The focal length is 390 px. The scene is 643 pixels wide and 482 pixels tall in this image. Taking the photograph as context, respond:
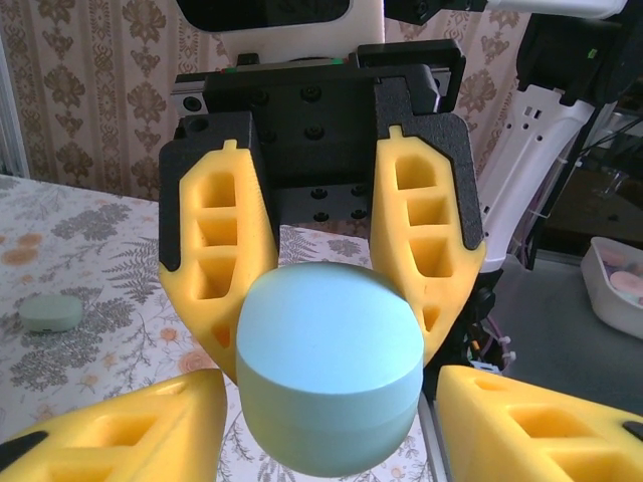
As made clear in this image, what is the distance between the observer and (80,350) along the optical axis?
0.421 meters

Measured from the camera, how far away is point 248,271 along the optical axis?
101mm

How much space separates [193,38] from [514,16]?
51.7cm

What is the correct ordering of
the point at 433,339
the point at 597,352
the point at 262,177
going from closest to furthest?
the point at 433,339, the point at 262,177, the point at 597,352

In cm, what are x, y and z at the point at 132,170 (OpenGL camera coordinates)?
(-37.5, 13.9, -75.6)

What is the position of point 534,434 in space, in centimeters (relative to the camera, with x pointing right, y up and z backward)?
(3.8, -3.5, -7.0)

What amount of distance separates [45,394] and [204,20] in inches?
16.50

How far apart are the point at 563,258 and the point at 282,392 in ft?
3.096

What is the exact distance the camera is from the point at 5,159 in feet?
2.364

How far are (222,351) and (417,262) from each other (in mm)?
55

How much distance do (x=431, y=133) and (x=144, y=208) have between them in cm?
68.0

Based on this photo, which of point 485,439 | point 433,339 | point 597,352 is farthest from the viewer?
point 597,352

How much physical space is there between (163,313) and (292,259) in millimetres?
224

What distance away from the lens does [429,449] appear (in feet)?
1.327

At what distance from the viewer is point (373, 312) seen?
86 millimetres

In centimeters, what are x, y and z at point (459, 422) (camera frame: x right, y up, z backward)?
(2.7, -3.6, -7.6)

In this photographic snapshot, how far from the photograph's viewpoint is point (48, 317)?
0.420 m

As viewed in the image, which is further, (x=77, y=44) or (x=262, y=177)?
(x=77, y=44)

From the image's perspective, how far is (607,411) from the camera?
6.5 centimetres

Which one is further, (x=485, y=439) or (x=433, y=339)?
(x=433, y=339)

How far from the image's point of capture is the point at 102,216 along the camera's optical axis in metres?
0.644

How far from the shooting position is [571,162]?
689mm

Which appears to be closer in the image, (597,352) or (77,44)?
(597,352)
